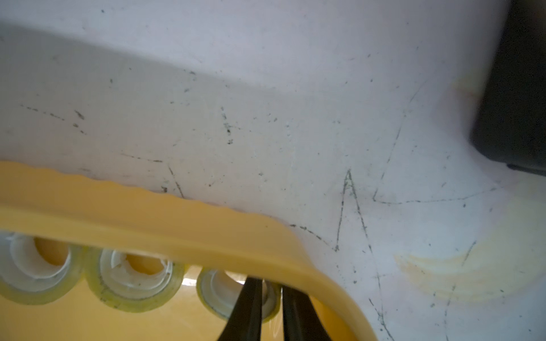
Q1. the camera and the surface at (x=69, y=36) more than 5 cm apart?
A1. Yes.

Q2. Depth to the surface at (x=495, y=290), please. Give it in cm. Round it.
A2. 14 cm.

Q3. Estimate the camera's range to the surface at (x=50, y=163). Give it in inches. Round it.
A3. 4 in.

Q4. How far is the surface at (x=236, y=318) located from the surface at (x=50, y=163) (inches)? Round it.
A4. 5 in.

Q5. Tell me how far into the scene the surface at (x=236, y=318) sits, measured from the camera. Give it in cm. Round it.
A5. 6 cm.

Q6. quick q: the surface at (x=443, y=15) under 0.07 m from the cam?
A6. No.

